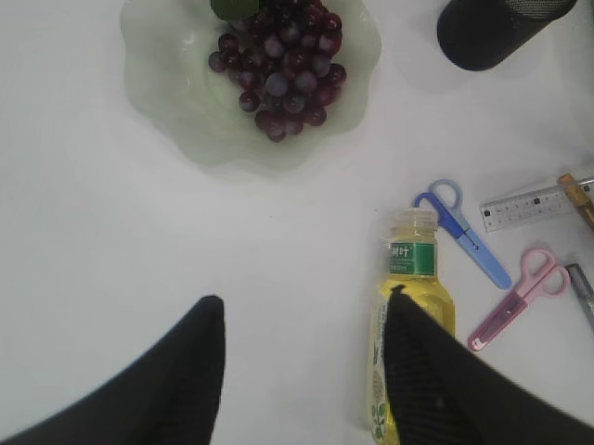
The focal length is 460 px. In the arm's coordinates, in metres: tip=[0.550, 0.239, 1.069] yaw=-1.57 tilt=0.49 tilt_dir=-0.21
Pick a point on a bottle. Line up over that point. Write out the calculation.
Bottle: pixel (413, 245)
Going straight down, the gripper lands at: (264, 278)
Error right in the image ≈ 0.127 m
Error up in the image ≈ 0.032 m
Image right, in the arm's axes = (cos(yaw), sin(yaw)) = (cos(-1.57), sin(-1.57)) = (0.001, -1.000)
Image up, in the arm's axes = (-sin(yaw), cos(yaw)) = (1.000, 0.001)
Move = error right × image right + error up × image up = 0.127 × (0.001, -1.000) + 0.032 × (1.000, 0.001) = (0.032, -0.127) m
Goal = tip + move = (0.550, 0.239) + (0.032, -0.127) = (0.582, 0.112) m
Distance to move = √(0.032² + (-0.127)²) = 0.131 m
Already lined up (within 0.02 m)? 0.131 ≥ 0.02, so no
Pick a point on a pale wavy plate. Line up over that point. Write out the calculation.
Pale wavy plate: pixel (170, 34)
Going straight down, the gripper lands at: (264, 278)
Error right in the image ≈ -0.089 m
Error up in the image ≈ 0.221 m
Image right, in the arm's axes = (cos(yaw), sin(yaw)) = (cos(-1.57), sin(-1.57)) = (0.001, -1.000)
Image up, in the arm's axes = (-sin(yaw), cos(yaw)) = (1.000, 0.001)
Move = error right × image right + error up × image up = -0.089 × (0.001, -1.000) + 0.221 × (1.000, 0.001) = (0.221, 0.089) m
Goal = tip + move = (0.550, 0.239) + (0.221, 0.089) = (0.771, 0.328) m
Distance to move = √(0.221² + 0.089²) = 0.238 m
Already lined up (within 0.02 m)? 0.238 ≥ 0.02, so no
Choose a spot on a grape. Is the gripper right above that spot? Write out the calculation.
Grape: pixel (277, 85)
Going straight down, the gripper lands at: (264, 278)
Error right in the image ≈ 0.006 m
Error up in the image ≈ 0.159 m
Image right, in the arm's axes = (cos(yaw), sin(yaw)) = (cos(-1.57), sin(-1.57)) = (0.001, -1.000)
Image up, in the arm's axes = (-sin(yaw), cos(yaw)) = (1.000, 0.001)
Move = error right × image right + error up × image up = 0.006 × (0.001, -1.000) + 0.159 × (1.000, 0.001) = (0.159, -0.006) m
Goal = tip + move = (0.550, 0.239) + (0.159, -0.006) = (0.709, 0.233) m
Distance to move = √(0.159² + (-0.006)²) = 0.159 m
Lined up (within 0.02 m)? 0.159 ≥ 0.02, so no
